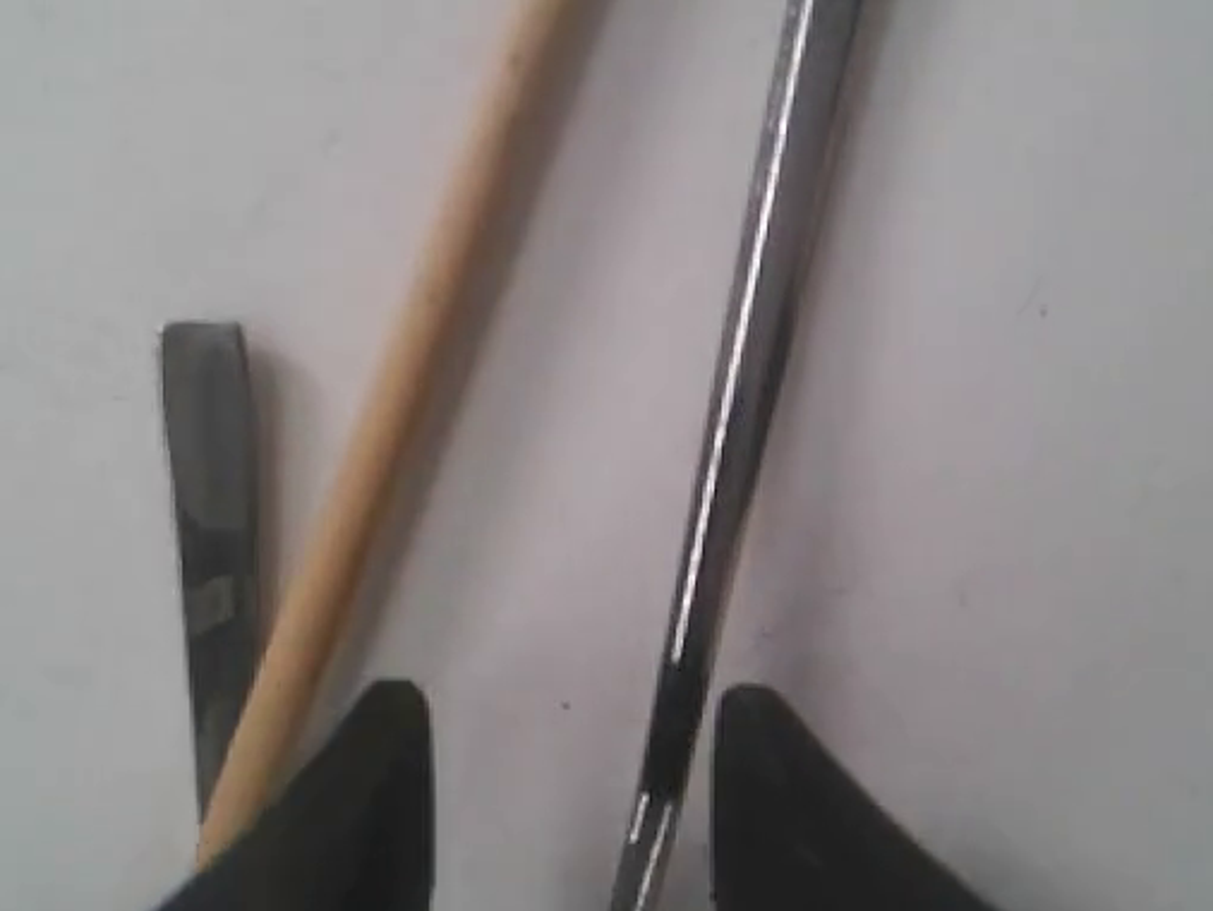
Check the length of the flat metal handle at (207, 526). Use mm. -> It measures roughly 50 mm.
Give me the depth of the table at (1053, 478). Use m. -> It's roughly 0.136 m from the lens.
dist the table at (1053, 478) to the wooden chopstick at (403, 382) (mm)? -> Somewhere around 76 mm.
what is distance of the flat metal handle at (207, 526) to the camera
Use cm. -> That's 14.1 cm.
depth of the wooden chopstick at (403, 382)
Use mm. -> 139 mm.
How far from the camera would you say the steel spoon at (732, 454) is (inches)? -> Looks like 5.4 in.
